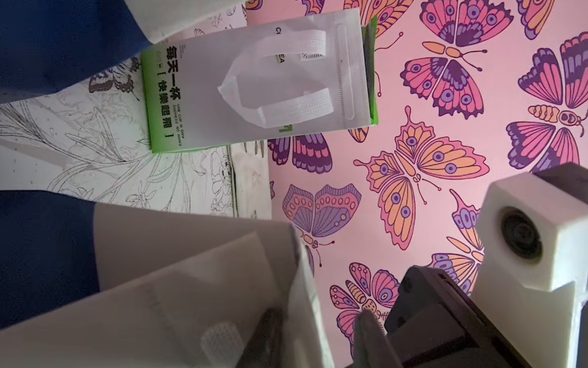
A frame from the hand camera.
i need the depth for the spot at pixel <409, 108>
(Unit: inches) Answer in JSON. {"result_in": 25}
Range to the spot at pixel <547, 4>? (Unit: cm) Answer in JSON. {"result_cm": 53}
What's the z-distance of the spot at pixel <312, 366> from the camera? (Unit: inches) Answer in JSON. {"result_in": 3}
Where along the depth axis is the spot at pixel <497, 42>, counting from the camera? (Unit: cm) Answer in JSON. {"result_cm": 56}
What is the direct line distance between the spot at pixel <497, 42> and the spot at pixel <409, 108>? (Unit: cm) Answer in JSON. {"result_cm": 20}
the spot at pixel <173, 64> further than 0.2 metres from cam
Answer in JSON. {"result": true}
